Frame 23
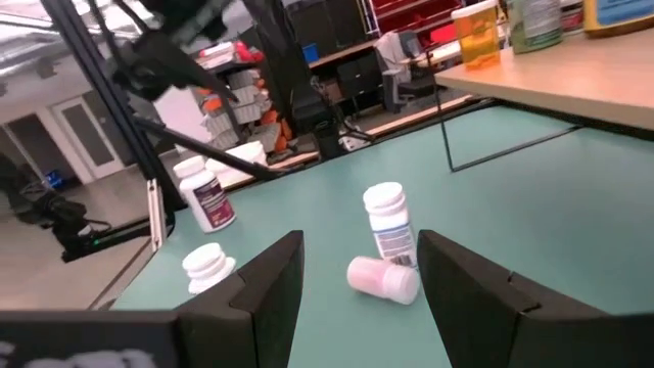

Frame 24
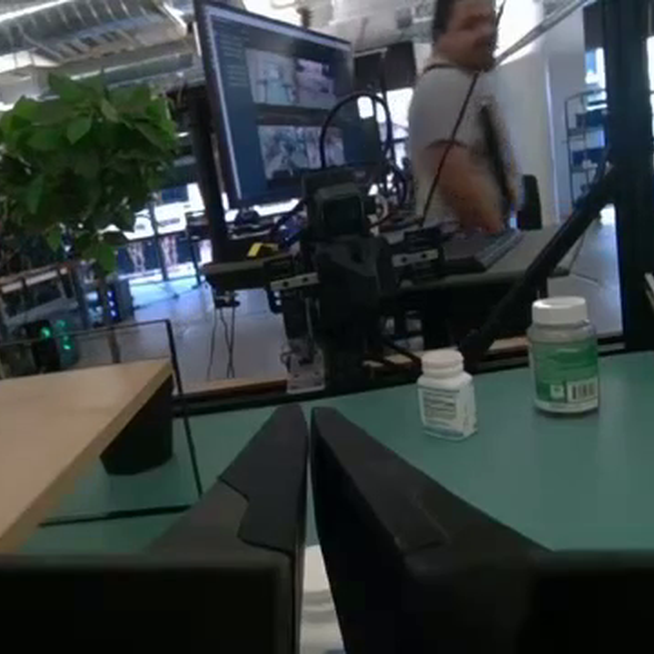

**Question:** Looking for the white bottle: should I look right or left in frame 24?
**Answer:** right

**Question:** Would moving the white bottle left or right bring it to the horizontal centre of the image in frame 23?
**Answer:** right

